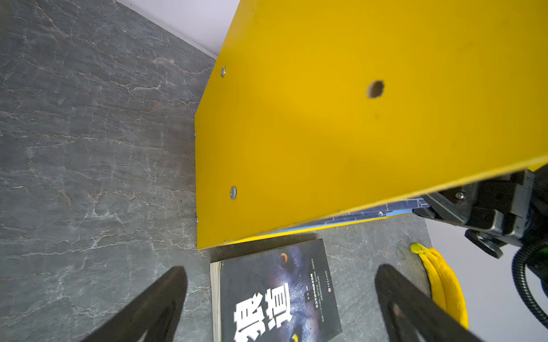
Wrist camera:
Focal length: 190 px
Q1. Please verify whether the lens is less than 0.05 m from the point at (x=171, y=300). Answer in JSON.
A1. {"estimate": false}

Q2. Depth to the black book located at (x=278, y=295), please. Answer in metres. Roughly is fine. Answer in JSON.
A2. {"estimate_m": 0.28}

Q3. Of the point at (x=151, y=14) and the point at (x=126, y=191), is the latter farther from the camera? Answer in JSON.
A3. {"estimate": false}

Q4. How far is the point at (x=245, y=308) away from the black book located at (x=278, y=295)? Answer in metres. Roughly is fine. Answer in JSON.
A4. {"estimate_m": 0.06}

